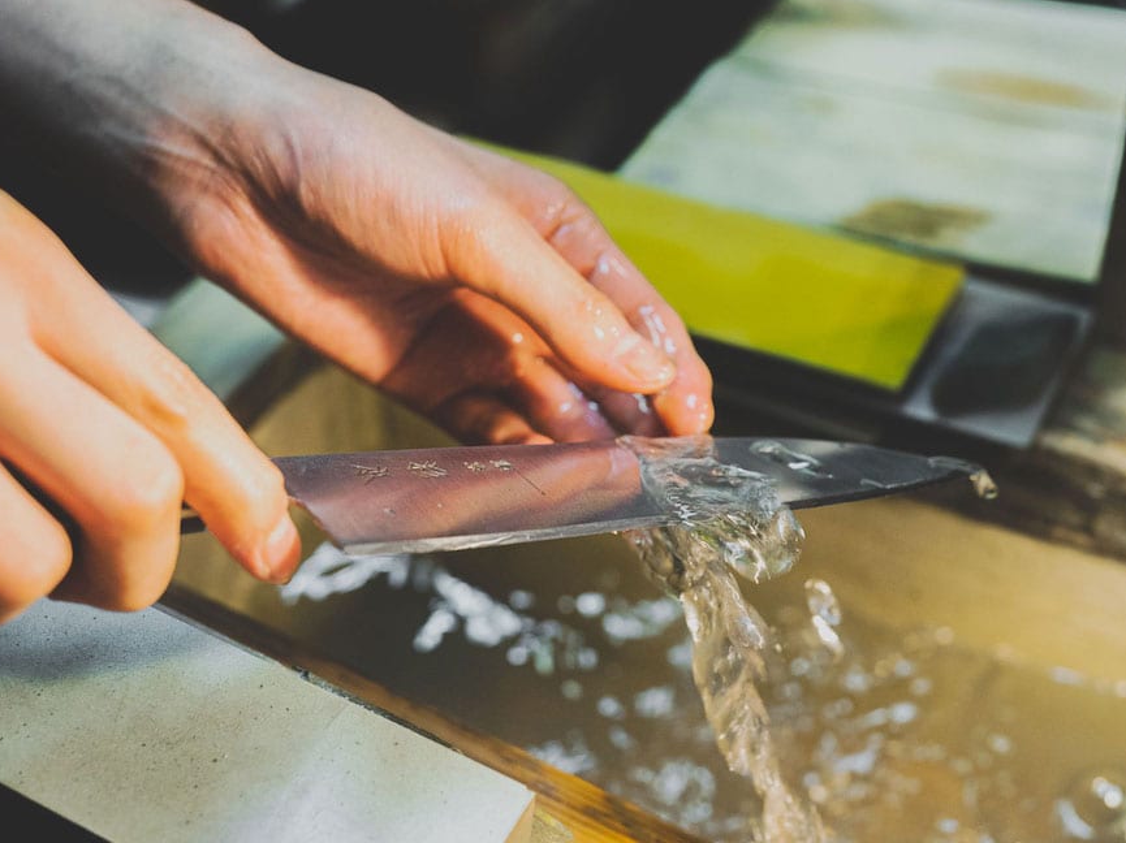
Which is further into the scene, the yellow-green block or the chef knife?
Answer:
yellow-green block
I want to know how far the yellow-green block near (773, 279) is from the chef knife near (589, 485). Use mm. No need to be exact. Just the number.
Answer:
185
